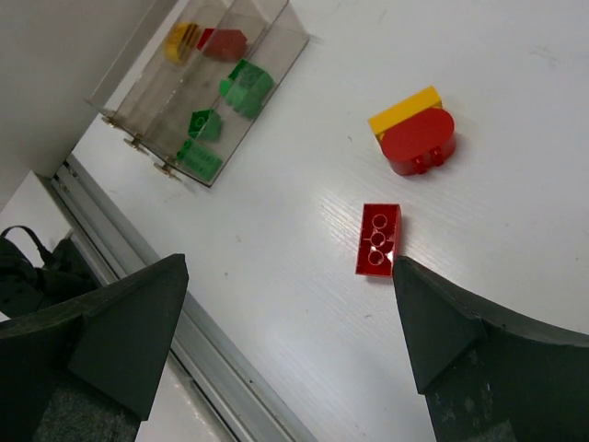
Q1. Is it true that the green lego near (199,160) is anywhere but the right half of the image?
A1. yes

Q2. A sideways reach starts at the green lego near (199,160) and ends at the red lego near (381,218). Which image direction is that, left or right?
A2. right

